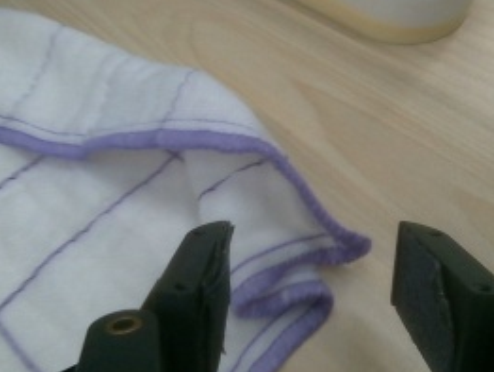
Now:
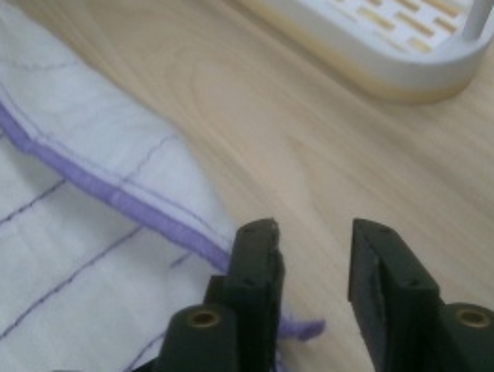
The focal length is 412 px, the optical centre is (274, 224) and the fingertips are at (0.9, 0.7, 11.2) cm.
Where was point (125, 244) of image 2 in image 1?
[142, 190]
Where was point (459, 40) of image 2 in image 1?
out of view
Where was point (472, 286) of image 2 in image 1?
out of view
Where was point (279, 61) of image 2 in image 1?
[276, 15]
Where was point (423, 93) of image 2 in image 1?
[422, 30]
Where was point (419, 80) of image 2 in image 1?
[417, 17]
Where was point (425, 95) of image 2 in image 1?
[423, 32]
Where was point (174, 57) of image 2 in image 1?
[169, 19]
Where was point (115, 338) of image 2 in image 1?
[143, 280]
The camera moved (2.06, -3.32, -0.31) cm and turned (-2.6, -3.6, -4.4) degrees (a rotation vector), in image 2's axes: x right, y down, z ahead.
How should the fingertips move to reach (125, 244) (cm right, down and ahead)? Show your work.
In image 1: (142, 190)
Lens distortion: small
Without the rotation = (142, 190) rotated by (2.6, 3.6, 4.4) degrees = (173, 163)
Disparity in y = 163 - 244 = -81 px
Pixels from centre = 163 - 224 = -61 px
Depth = (focal length · move down - pixels from centre · move ahead) / disparity = (412 · (-3.32) - (-61) · (-0.31)) / (-81) = (-1367.84 - 18.91) / (-81) = -1386.75 / (-81) = 17.1 cm
Right of the camera = (x - centre x) · depth / focal length = (125 - 274) · 17.1 / 412 = -6.2 cm
Down from the camera = (y - centre y) · depth / focal length = (244 - 224) · 17.1 / 412 = 0.8 cm
Offset = (right, down, depth) - fingertips = (-6.2, 0.8, 17.1) - (0.9, 0.7, 11.2) = (-7.1, 0.1, 5.9) cm
Between the fingers? no
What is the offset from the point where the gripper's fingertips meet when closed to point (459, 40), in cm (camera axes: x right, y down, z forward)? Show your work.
In image 1: out of view, so can't triangulate
Depth by eye ≈ 16.8 cm
Right of the camera = (x - centre x) · depth / focal length = (459 - 274) · 16.8 / 412 = 7.5 cm
Down from the camera = (y - centre y) · depth / focal length = (40 - 224) · 16.8 / 412 = -7.5 cm
Offset = (right, down, depth) - fingertips = (7.5, -7.5, 16.8) - (0.9, 0.7, 11.2) = (6.6, -8.2, 5.6) cm
Between the fingers? no
